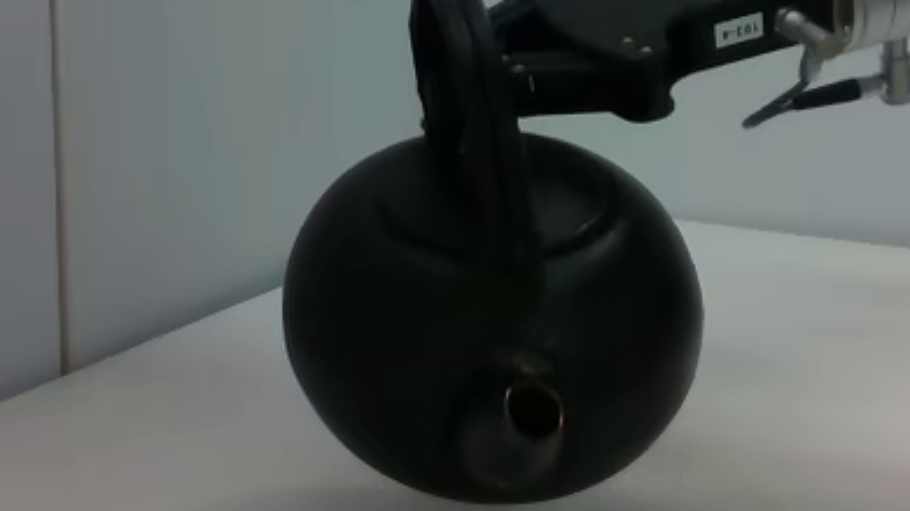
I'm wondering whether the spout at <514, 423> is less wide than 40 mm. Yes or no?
Yes.
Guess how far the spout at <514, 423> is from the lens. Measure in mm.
382 mm, roughly.
